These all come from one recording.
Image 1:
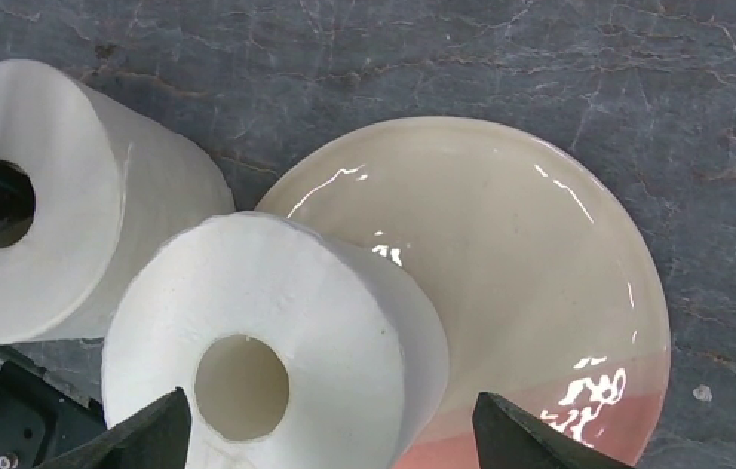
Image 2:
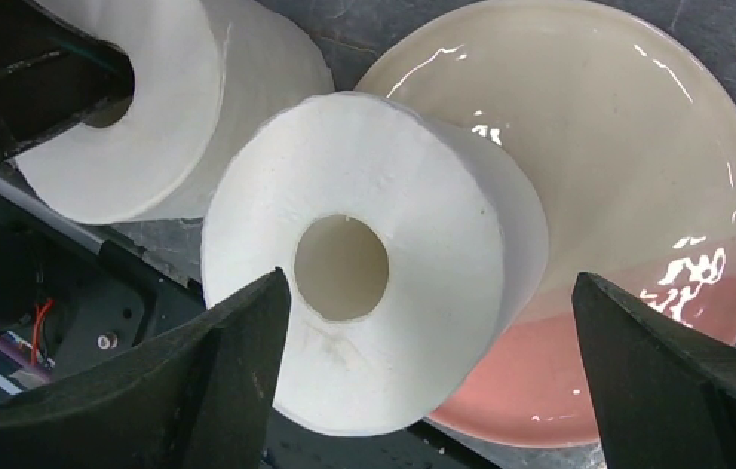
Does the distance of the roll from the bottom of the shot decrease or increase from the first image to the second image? increase
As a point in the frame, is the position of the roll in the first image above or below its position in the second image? below
